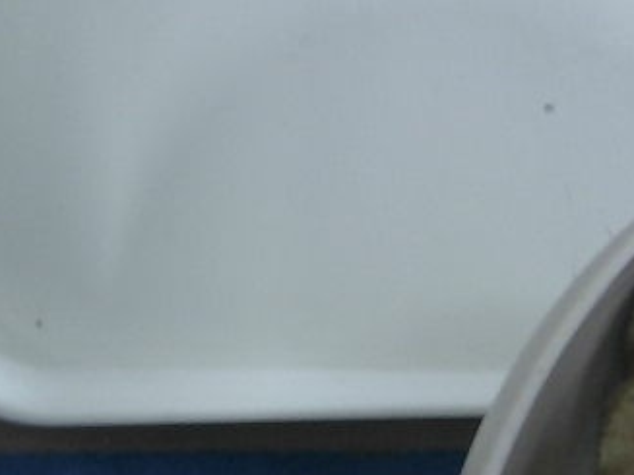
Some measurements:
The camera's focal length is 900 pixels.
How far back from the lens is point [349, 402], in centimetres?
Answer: It's roughly 21.3 centimeters from the lens.
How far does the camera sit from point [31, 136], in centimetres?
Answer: Looks like 19.8 centimeters.
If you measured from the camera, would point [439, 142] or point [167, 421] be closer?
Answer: Point [167, 421], I think.
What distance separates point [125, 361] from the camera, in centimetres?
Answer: The depth is 20.1 centimeters.
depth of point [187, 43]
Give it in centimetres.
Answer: Depth: 21.2 centimeters.
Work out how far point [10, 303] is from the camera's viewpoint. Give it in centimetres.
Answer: Roughly 19.4 centimeters.
